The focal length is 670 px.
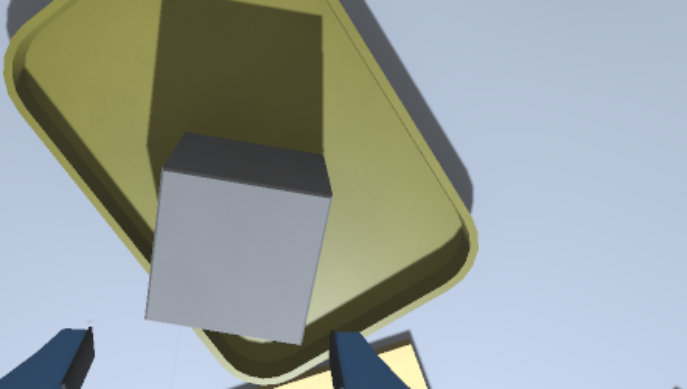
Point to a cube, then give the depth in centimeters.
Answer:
[238,237], 19.6 centimeters

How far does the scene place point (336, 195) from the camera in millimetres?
247

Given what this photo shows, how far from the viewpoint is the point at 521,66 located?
0.24 meters

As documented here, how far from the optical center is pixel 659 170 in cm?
25.8

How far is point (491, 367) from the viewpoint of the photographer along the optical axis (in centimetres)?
27.8

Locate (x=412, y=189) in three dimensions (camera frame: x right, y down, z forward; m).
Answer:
(0.024, -0.002, 0.249)

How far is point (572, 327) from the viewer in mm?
275

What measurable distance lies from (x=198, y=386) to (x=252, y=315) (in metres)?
0.09

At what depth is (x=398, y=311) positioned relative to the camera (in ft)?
0.82

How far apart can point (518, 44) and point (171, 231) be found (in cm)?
13.2

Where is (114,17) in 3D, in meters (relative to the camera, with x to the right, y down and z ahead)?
(-0.077, -0.059, 0.222)

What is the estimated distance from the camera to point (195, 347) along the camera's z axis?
0.868 feet

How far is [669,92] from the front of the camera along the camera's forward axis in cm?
25.0

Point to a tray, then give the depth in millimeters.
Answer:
(243,73), 232 millimeters
